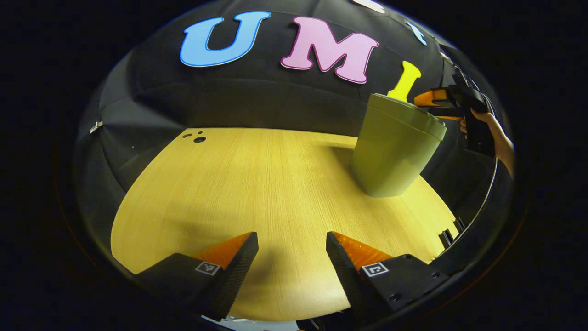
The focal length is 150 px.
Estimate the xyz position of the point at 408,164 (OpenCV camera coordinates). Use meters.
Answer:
(0.284, -0.012, 0.302)

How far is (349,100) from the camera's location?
55.3cm

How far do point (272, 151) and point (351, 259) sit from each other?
0.464m

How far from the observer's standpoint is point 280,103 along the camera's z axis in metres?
0.546

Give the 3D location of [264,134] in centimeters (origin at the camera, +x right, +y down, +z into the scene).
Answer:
(-14.1, -17.4, 62.9)

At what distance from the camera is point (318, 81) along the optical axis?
1.567 feet

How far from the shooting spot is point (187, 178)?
12.99 inches

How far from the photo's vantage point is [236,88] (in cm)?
45.4

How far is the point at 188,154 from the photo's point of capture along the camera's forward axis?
0.416m

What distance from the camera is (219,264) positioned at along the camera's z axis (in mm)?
74

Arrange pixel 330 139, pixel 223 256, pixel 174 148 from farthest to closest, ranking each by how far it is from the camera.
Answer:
1. pixel 330 139
2. pixel 174 148
3. pixel 223 256

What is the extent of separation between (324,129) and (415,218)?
57.5 cm

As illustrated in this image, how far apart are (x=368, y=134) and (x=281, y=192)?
298 millimetres

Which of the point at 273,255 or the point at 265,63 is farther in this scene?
the point at 265,63

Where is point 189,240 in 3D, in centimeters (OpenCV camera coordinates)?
(-20.7, 15.6, 19.5)

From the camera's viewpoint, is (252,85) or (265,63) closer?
(265,63)

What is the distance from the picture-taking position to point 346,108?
23.02 inches

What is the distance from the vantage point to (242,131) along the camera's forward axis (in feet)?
2.032

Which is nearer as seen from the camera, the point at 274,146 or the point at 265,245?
the point at 265,245

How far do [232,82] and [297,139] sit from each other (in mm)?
387

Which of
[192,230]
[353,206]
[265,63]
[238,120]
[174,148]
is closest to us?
[192,230]

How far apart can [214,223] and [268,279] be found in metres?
0.162

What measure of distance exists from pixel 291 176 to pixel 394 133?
0.980ft
